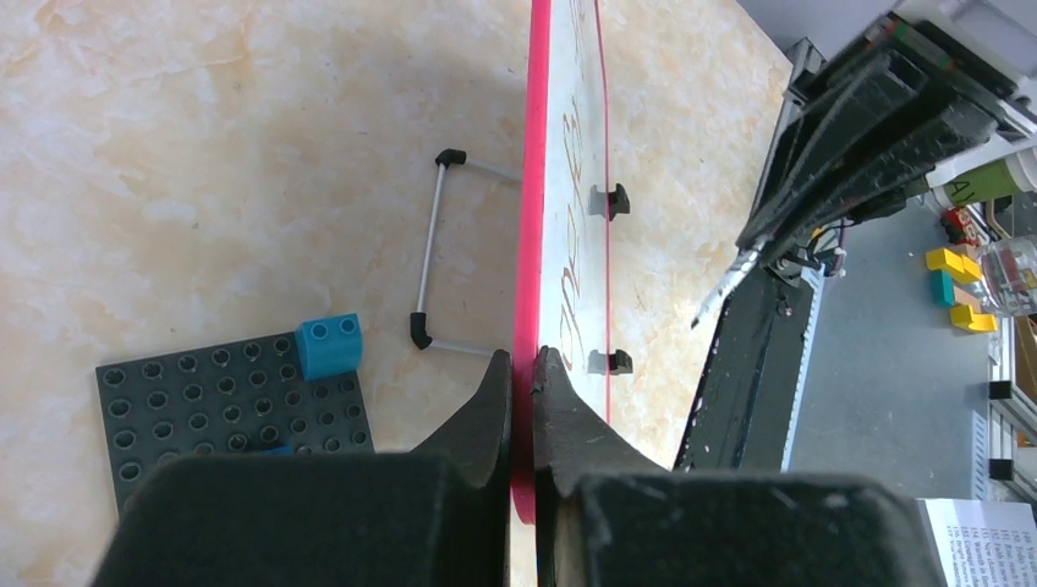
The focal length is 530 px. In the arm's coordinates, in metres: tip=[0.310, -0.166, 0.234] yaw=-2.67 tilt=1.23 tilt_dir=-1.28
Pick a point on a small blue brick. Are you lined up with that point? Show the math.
Small blue brick: pixel (329, 341)
Spot straight below the gripper: (370, 418)
Error right in the picture ~ -0.035 m
Error up in the picture ~ 0.038 m
Picture right, in the arm's axes = (cos(yaw), sin(yaw)) = (cos(-2.67), sin(-2.67)) = (-0.891, -0.454)
Picture up, in the arm's axes = (-sin(yaw), cos(yaw)) = (0.454, -0.891)
Move = error right * picture right + error up * picture up = -0.035 * (-0.891, -0.454) + 0.038 * (0.454, -0.891) = (0.048, -0.018) m
Target = tip + move = (0.310, -0.166) + (0.048, -0.018) = (0.358, -0.184) m
Distance to move = sqrt(0.048**2 + (-0.018)**2) = 0.051 m
Lined up (within 0.02 m)? 0.051 >= 0.02, so no
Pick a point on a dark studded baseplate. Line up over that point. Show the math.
Dark studded baseplate: pixel (221, 398)
Spot straight below the gripper: (370, 418)
Error right in the picture ~ -0.085 m
Error up in the picture ~ 0.006 m
Picture right, in the arm's axes = (cos(yaw), sin(yaw)) = (cos(-2.67), sin(-2.67)) = (-0.891, -0.454)
Picture up, in the arm's axes = (-sin(yaw), cos(yaw)) = (0.454, -0.891)
Move = error right * picture right + error up * picture up = -0.085 * (-0.891, -0.454) + 0.006 * (0.454, -0.891) = (0.078, 0.033) m
Target = tip + move = (0.310, -0.166) + (0.078, 0.033) = (0.388, -0.133) m
Distance to move = sqrt(0.078**2 + 0.033**2) = 0.085 m
Lined up already (within 0.02 m)? 0.085 >= 0.02, so no
